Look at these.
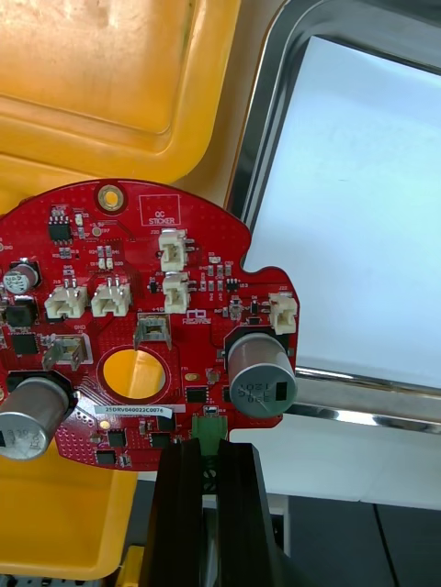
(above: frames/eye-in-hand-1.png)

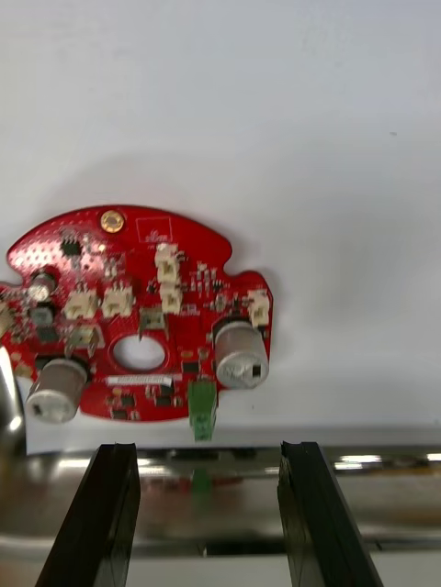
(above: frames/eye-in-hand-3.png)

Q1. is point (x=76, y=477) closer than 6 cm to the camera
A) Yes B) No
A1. B) No

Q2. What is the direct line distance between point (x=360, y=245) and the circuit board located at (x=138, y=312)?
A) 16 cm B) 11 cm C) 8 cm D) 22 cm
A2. C) 8 cm

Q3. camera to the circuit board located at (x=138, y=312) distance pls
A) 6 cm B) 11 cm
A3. B) 11 cm

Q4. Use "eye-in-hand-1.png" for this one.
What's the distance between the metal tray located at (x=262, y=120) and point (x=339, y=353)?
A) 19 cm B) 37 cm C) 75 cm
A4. A) 19 cm

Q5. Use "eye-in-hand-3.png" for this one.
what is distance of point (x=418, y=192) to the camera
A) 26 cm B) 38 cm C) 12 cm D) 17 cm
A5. C) 12 cm

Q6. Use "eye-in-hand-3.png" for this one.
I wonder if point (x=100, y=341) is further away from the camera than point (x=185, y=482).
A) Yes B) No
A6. B) No

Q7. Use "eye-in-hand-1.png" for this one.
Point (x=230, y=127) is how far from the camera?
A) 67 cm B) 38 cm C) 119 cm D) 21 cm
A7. D) 21 cm

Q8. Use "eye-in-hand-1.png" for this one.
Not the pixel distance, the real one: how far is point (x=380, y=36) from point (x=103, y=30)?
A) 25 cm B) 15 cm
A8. B) 15 cm

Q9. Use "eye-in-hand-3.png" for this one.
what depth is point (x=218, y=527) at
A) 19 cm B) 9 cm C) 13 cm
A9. C) 13 cm

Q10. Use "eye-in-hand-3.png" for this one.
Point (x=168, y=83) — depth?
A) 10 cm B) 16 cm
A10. A) 10 cm

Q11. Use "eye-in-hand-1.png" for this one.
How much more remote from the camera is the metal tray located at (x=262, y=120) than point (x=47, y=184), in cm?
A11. 3 cm

